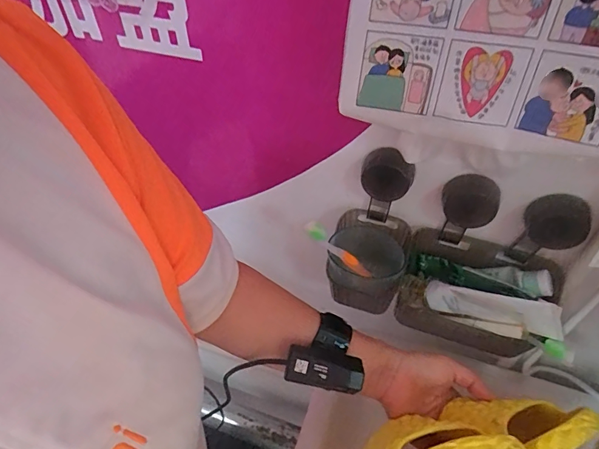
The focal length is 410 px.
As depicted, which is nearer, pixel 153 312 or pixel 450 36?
pixel 153 312

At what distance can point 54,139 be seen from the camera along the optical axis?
19.1cm

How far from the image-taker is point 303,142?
0.506 metres

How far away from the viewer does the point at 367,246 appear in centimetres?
50.5

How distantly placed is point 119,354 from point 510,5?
32.7 cm

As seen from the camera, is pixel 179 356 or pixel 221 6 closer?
pixel 179 356

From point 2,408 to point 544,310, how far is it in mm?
446

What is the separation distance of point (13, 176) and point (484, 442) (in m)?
0.340

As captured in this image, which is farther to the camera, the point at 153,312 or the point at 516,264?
the point at 516,264

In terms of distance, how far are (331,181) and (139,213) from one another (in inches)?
12.45

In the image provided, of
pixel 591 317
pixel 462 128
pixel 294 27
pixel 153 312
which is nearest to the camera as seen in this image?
pixel 153 312

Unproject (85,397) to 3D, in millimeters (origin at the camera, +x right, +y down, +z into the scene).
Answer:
(-106, 86, 201)

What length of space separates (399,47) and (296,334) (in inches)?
10.74

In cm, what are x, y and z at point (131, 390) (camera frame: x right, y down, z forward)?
(-9.4, 9.3, 22.8)

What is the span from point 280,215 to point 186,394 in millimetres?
361

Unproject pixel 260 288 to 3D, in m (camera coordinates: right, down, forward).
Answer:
(-0.041, 0.066, 0.419)

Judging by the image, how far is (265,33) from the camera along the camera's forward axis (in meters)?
0.453

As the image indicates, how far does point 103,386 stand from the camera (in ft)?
0.694

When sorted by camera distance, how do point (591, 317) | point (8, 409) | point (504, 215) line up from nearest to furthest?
point (8, 409)
point (504, 215)
point (591, 317)

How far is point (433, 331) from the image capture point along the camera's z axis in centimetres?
52.4

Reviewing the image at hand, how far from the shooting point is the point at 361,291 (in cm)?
49.7

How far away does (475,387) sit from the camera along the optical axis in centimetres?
43.6

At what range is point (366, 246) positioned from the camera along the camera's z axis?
50.6 centimetres
